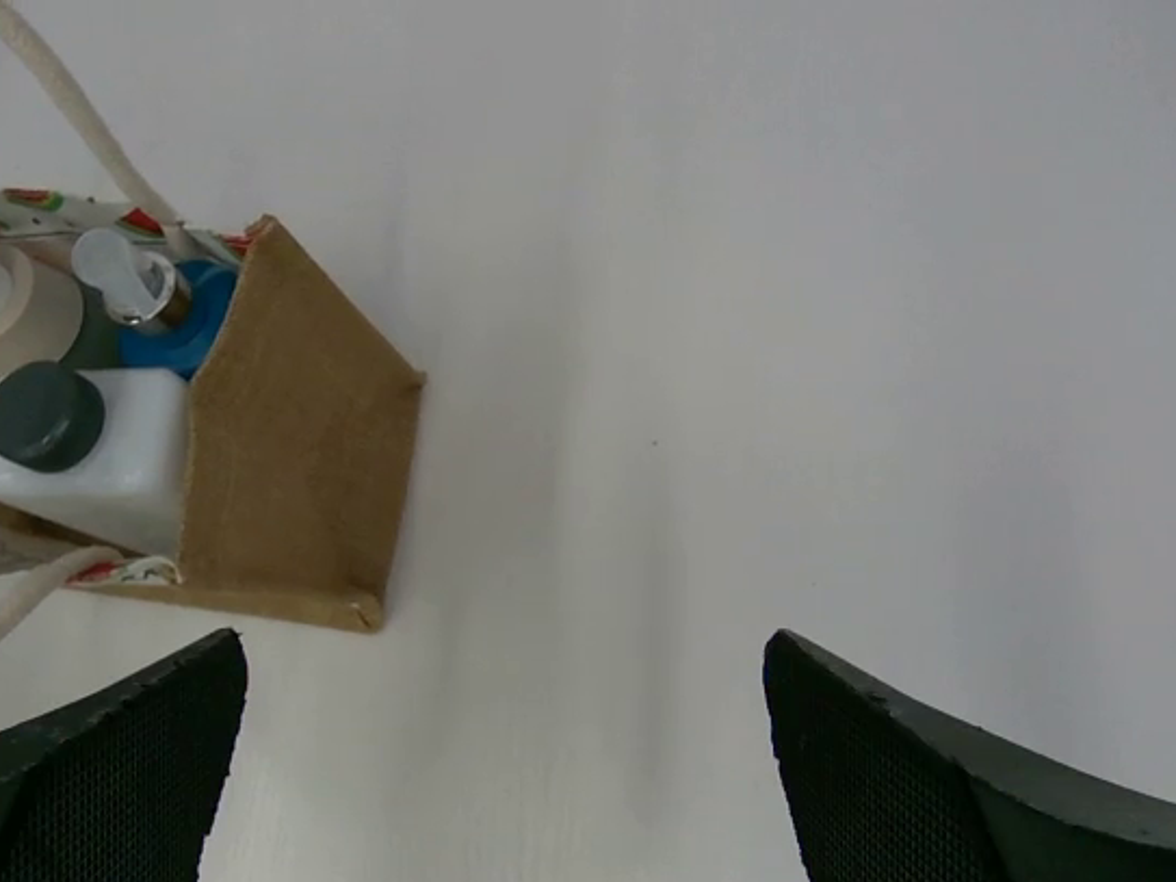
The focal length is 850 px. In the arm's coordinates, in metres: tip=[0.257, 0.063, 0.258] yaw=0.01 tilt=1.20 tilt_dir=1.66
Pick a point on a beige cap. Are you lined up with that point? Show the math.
Beige cap: at (14, 308)
Where the gripper would land if lowered straight down: (621, 741)
Gap right in the picture: about -0.197 m
Gap up in the picture: about 0.141 m
Picture right, in the arm's axes = (cos(yaw), sin(yaw)) = (cos(0.01), sin(0.01)) = (1.000, 0.010)
Picture up, in the arm's axes = (-sin(yaw), cos(yaw)) = (-0.010, 1.000)
Move = gap right * picture right + gap up * picture up = -0.197 * (1.000, 0.010) + 0.141 * (-0.010, 1.000) = (-0.198, 0.139) m
New position = tip + move = (0.257, 0.063) + (-0.198, 0.139) = (0.059, 0.202) m
Length of the move = sqrt((-0.198)^2 + 0.139^2) = 0.242 m
Lined up (within 0.02 m)? 0.242 >= 0.02, so no
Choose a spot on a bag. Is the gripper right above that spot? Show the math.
Bag: at (299, 434)
Where the gripper would land if lowered straight down: (621, 741)
Gap right in the picture: about -0.122 m
Gap up in the picture: about 0.119 m
Picture right, in the arm's axes = (cos(yaw), sin(yaw)) = (cos(0.01), sin(0.01)) = (1.000, 0.010)
Picture up, in the arm's axes = (-sin(yaw), cos(yaw)) = (-0.010, 1.000)
Move = gap right * picture right + gap up * picture up = -0.122 * (1.000, 0.010) + 0.119 * (-0.010, 1.000) = (-0.123, 0.118) m
New position = tip + move = (0.257, 0.063) + (-0.123, 0.118) = (0.134, 0.181) m
Length of the move = sqrt((-0.123)^2 + 0.118^2) = 0.170 m
Lined up (within 0.02 m)? 0.170 >= 0.02, so no
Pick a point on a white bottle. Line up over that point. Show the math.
White bottle: at (100, 462)
Where the gripper would land if lowered straight down: (621, 741)
Gap right in the picture: about -0.154 m
Gap up in the picture: about 0.080 m
Picture right, in the arm's axes = (cos(yaw), sin(yaw)) = (cos(0.01), sin(0.01)) = (1.000, 0.010)
Picture up, in the arm's axes = (-sin(yaw), cos(yaw)) = (-0.010, 1.000)
Move = gap right * picture right + gap up * picture up = -0.154 * (1.000, 0.010) + 0.080 * (-0.010, 1.000) = (-0.155, 0.078) m
New position = tip + move = (0.257, 0.063) + (-0.155, 0.078) = (0.102, 0.141) m
Length of the move = sqrt((-0.155)^2 + 0.078^2) = 0.174 m
Lined up before the move (within 0.02 m)? 0.174 >= 0.02, so no
